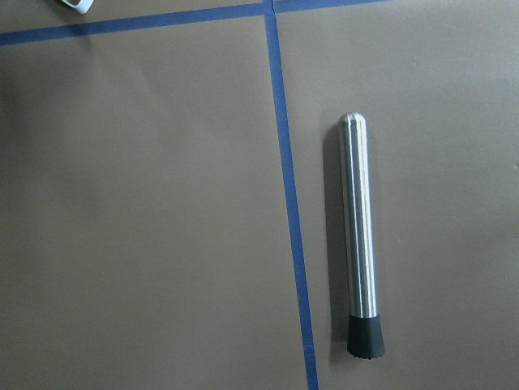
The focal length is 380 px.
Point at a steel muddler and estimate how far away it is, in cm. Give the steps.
Position in the image: (358, 236)
Edge pixels: (355, 113), (366, 358)
Span in pixels = √((366 - 355)² + (358 - 113)²) = 245 px
Actual span ≈ 21.1 cm
Distance = focal length × actual span / span in pixels = 380 × 21.1 / 245 = 32.7 cm
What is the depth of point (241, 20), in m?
0.318
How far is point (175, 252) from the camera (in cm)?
33.4
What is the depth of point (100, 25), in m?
0.313
